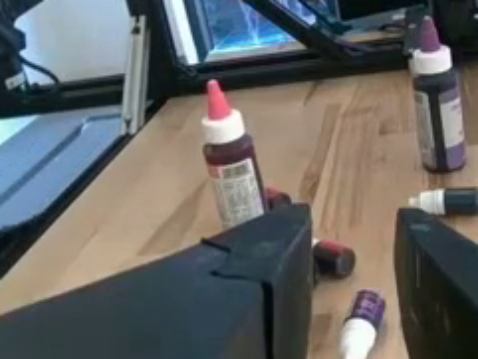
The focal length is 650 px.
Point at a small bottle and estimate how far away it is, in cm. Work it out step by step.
Location: (229, 141)
Opposite edges: (204, 158), (252, 145)
Size in pixels = sqrt((252 - 204)^2 + (158 - 145)^2) = 50 px
True size: about 3.3 cm
Distance = focal length * true size / size in pixels = 650 * 3.3 / 50 = 42.9 cm
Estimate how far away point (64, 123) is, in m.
0.854
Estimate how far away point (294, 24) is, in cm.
75.7
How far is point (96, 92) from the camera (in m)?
0.833
